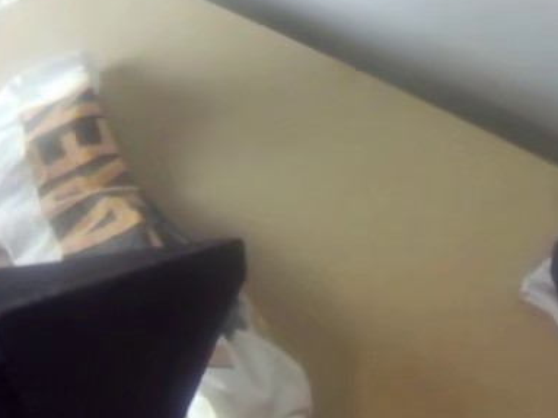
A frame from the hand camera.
[request] How far away from the viewer does the surface at (x=169, y=359) sit (mm)?
[reply] 87 mm
[request] I need to know if the surface at (x=491, y=399) is closer than 150 mm to the camera. True or false?
[reply] False
[request] Give me the range from the camera to the surface at (x=545, y=29). In mm, please.
[reply] 578 mm
[request] depth from camera for the surface at (x=397, y=150)
In mm, please.
[reply] 529 mm
[request] depth of the surface at (x=395, y=284)
In mm, please.
[reply] 444 mm
[request] Is it more than 220 mm from the camera to the surface at (x=410, y=246)? True or false?
[reply] True
[request] How much distance separates the camera from the surface at (x=480, y=345) (mm)?
[reply] 403 mm
